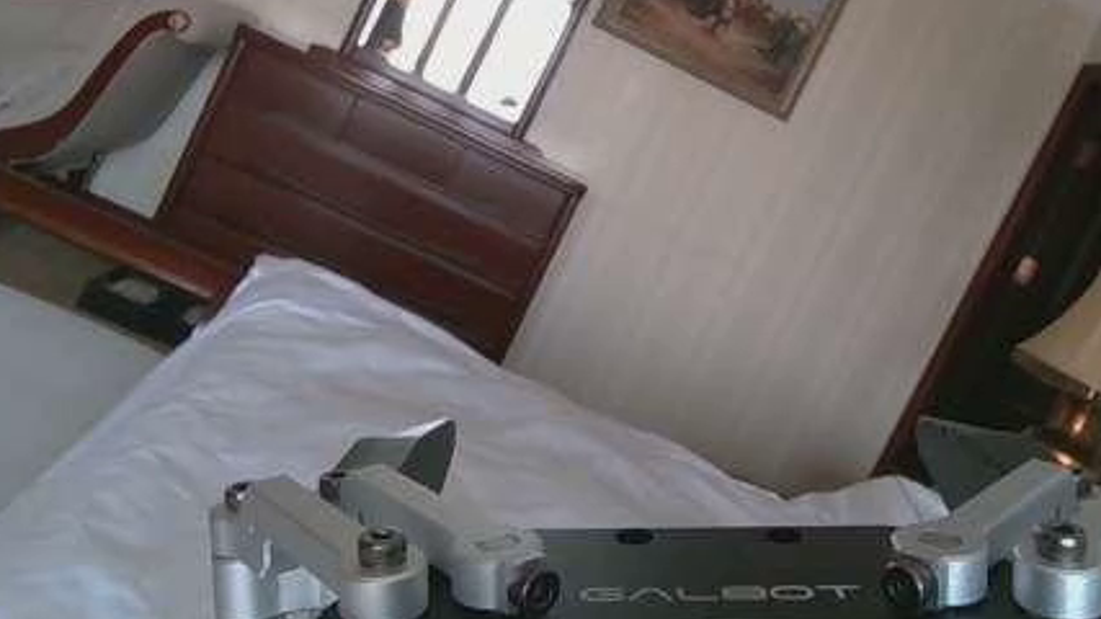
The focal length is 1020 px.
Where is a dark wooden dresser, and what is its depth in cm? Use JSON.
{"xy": [323, 161], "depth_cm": 298.0}
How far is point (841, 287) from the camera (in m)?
3.69
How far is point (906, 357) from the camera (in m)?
3.75
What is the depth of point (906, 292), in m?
3.72
